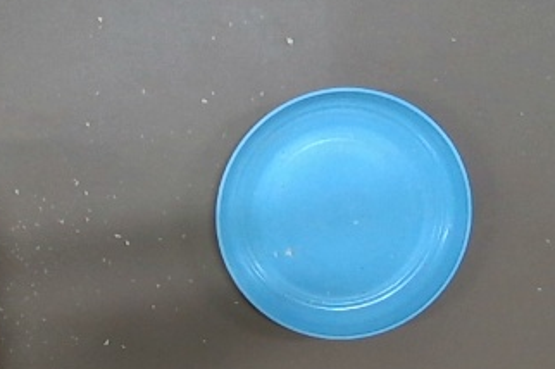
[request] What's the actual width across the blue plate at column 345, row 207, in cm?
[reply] 19.9 centimetres wide.
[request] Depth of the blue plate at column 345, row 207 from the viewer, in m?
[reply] Depth: 0.534 metres.
